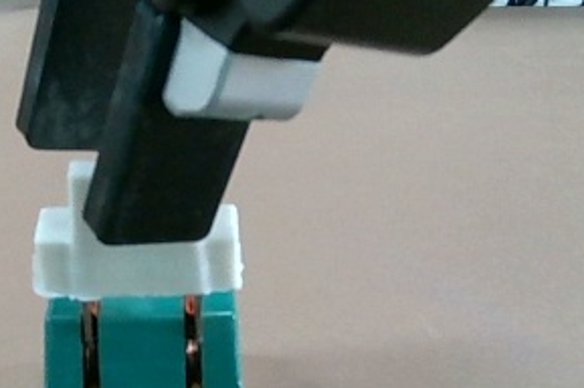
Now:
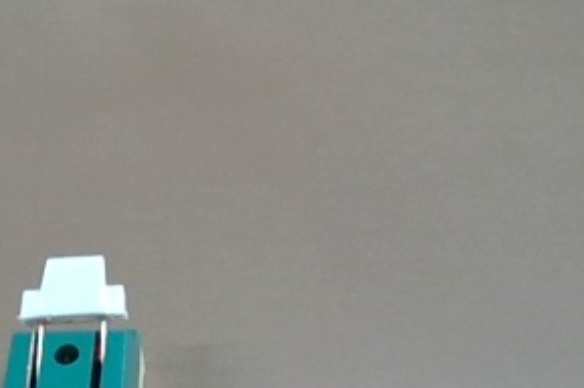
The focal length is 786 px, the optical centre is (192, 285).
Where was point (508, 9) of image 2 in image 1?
[563, 59]
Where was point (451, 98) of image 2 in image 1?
[533, 120]
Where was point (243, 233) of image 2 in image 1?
[326, 228]
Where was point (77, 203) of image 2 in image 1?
hidden
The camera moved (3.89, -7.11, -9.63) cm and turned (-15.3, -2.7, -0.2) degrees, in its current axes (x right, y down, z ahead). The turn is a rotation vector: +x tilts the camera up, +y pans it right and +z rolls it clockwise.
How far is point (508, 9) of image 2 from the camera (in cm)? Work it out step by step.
Match in image 1: (563, 59)
Lens distortion: small
Corrected for the turn = (563, 59) rotated by (15.3, 2.7, 0.2) degrees = (662, -202)
Parallax in y = -202 − 9 = -211 px
Pixels from centre = -202 − 285 = -487 px
Depth = (focal length × move down − pixels from centre × move ahead) / parallax = (786 × (-7.11) − (-487) × (-9.63)) / (-211) = (-5588.46 − 4689.81) / (-211) = -10278.27 / (-211) = 48.7 cm
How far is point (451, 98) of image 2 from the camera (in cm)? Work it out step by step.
Match in image 1: (533, 120)
Lens distortion: small
Corrected for the turn = (533, 120) rotated by (15.3, 2.7, 0.2) degrees = (617, -124)
Parallax in y = -124 − 98 = -222 px
Pixels from centre = -124 − 285 = -409 px
Depth = (focal length × move down − pixels from centre × move ahead) / parallax = (786 × (-7.11) − (-409) × (-9.63)) / (-222) = (-5588.46 − 3938.67) / (-222) = -9527.13 / (-222) = 42.9 cm
